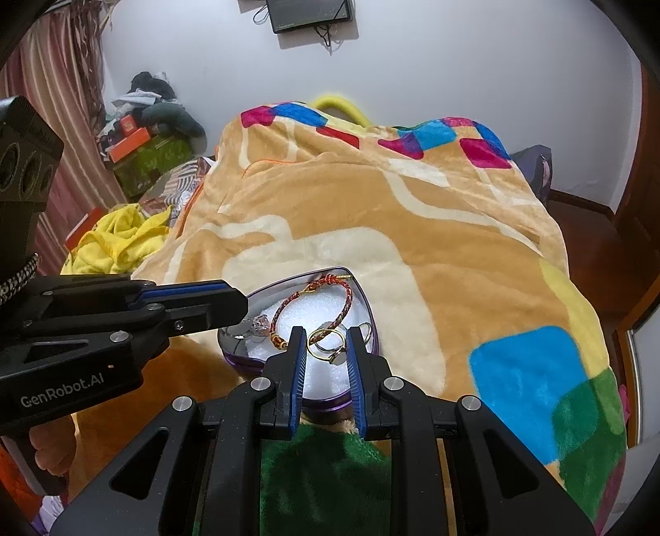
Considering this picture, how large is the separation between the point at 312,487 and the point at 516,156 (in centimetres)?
148.9

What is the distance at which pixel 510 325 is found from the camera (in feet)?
0.477

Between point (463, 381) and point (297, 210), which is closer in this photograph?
point (463, 381)

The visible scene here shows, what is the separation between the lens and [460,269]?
189 mm

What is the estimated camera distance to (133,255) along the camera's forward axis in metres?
0.442

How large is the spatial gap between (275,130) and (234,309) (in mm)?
514

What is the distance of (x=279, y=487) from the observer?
101 mm

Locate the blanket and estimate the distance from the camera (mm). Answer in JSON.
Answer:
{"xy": [413, 214], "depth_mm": 233}

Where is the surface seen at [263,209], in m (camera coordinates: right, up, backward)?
(-0.065, 0.071, -0.275)

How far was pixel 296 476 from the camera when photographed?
0.346ft

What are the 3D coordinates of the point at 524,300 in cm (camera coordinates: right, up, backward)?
(15.8, -2.2, -15.2)

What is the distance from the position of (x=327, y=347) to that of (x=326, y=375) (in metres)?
0.020

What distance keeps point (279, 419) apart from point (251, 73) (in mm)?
1599

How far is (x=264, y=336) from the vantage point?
15.9 cm

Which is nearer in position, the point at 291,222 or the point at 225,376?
the point at 225,376

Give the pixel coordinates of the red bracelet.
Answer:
(326,300)

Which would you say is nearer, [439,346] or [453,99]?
[439,346]

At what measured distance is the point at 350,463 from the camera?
0.105 meters

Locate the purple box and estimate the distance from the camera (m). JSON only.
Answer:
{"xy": [327, 382], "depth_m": 0.123}

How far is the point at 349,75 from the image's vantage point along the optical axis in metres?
1.013
